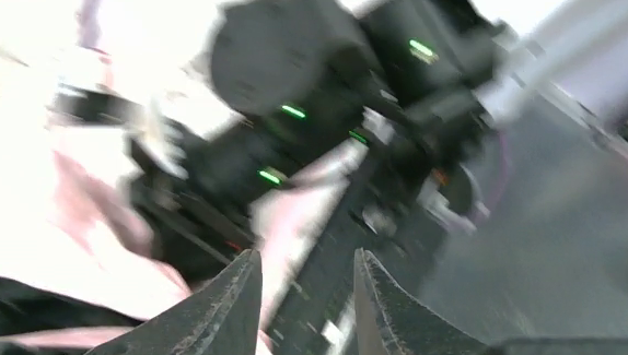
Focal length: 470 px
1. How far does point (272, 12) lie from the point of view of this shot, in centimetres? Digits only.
21.6
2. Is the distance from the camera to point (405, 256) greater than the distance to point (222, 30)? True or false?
true
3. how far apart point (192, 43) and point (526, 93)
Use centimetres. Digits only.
34.3
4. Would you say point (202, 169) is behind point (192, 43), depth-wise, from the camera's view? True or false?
false
